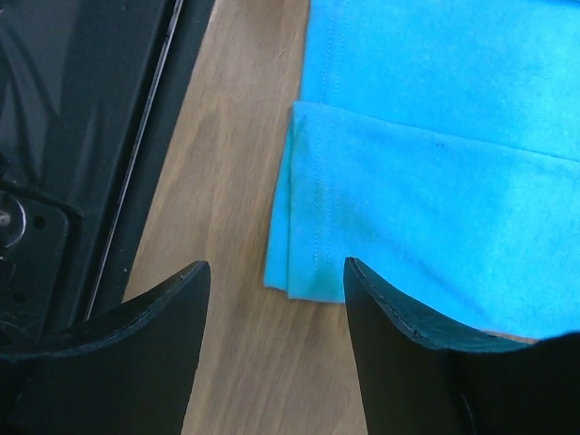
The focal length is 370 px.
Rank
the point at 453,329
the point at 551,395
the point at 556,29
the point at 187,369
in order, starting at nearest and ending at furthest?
the point at 551,395 < the point at 453,329 < the point at 187,369 < the point at 556,29

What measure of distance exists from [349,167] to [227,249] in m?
0.073

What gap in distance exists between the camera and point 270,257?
0.184 metres

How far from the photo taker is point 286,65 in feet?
0.590

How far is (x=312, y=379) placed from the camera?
19.2 centimetres

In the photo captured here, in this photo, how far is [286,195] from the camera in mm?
182

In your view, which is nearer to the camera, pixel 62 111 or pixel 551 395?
pixel 551 395

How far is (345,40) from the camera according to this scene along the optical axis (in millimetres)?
177

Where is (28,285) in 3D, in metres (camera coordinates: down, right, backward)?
(0.036, -0.139, -0.194)

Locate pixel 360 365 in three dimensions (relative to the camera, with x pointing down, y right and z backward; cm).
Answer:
(4.7, 2.2, -11.7)

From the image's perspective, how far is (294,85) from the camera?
18.0cm

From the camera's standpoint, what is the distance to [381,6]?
0.175m

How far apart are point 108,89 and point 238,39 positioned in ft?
0.227

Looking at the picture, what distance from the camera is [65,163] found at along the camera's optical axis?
0.187 metres

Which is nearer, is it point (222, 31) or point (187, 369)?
point (187, 369)

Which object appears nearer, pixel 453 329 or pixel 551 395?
pixel 551 395

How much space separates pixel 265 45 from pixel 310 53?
0.022m

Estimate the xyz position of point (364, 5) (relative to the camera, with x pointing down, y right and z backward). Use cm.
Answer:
(-10.1, 3.5, -17.5)

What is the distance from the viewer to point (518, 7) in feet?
0.567

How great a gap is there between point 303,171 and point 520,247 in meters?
0.113

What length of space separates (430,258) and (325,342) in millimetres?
67

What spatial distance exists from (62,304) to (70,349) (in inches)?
6.26

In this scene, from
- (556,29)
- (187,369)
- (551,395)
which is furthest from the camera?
(556,29)
